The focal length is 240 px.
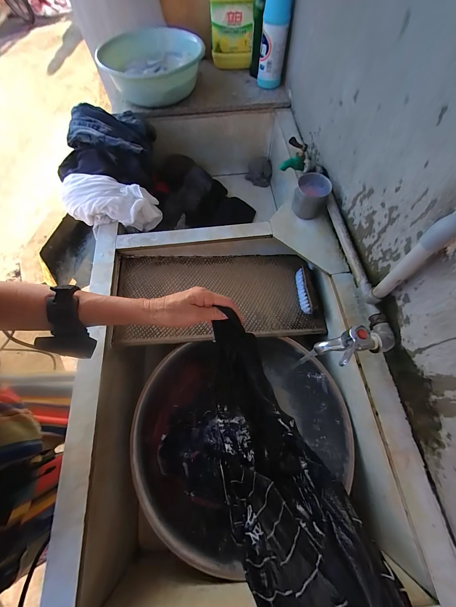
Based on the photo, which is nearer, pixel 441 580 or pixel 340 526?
pixel 340 526

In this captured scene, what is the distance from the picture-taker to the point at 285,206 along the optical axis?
0.55 metres

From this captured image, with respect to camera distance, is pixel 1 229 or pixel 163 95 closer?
pixel 163 95

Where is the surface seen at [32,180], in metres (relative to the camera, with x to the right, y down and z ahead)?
(-1.383, -0.873, 1.693)

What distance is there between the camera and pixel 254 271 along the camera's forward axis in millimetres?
566

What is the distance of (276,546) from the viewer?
238mm

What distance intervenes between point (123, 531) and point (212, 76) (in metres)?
1.16

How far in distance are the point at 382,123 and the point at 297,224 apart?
21.8 cm

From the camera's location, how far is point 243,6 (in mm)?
638

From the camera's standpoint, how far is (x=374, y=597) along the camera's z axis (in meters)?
0.16

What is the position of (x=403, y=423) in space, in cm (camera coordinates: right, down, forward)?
(27.1, 18.5, 37.1)

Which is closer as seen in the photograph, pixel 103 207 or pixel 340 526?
pixel 340 526

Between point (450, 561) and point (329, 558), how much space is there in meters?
0.26

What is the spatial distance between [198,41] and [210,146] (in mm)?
243

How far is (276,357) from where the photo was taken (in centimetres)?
54.3

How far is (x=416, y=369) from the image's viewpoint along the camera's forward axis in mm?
346

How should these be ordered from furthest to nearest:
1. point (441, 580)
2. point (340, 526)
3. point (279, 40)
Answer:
point (279, 40) → point (441, 580) → point (340, 526)

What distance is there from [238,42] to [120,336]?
89.8cm

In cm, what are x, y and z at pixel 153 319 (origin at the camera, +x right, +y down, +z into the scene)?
(-10.3, 2.2, 33.3)

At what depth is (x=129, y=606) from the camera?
0.34 meters

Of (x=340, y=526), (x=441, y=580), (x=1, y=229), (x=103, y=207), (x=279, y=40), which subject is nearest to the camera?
(x=340, y=526)

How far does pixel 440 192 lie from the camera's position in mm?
278

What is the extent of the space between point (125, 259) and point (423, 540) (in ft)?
2.21
